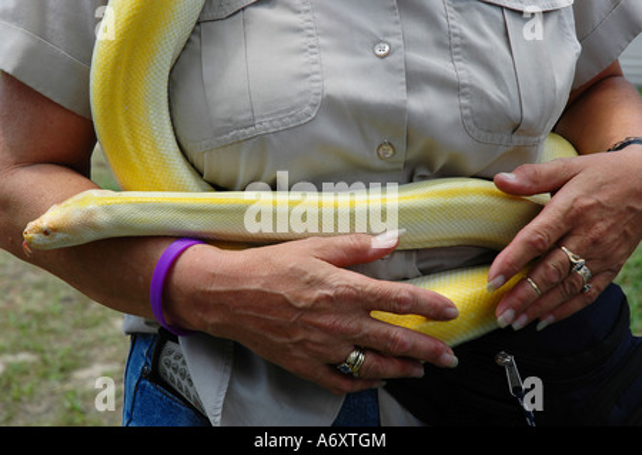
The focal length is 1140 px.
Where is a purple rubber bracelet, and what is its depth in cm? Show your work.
Position in the image: (161, 281)
Endpoints: (161, 325), (173, 243)
Size in the image = √((173 - 161)² + (325 - 243)²) = 83 px
True size ≈ 5.5 cm
Distance from the camera = focal length · true size / size in the image = 1140 · 5.5 / 83 = 75.5 cm
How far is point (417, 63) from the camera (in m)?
0.76
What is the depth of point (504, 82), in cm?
77.3
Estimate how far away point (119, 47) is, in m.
0.75
